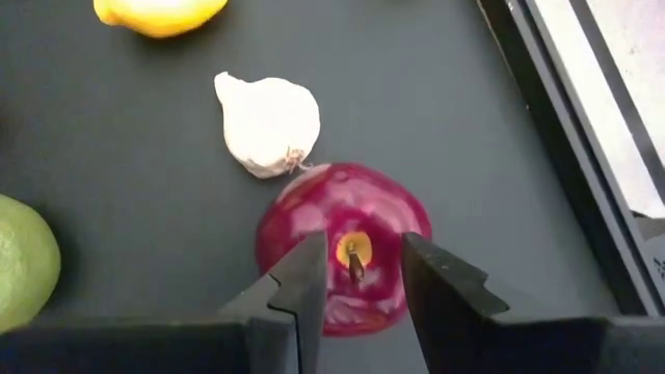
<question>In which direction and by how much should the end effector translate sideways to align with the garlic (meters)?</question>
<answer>left 0.040</answer>
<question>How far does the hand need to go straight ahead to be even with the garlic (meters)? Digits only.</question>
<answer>0.063</answer>
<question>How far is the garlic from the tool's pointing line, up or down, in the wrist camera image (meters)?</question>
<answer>up 0.036</answer>
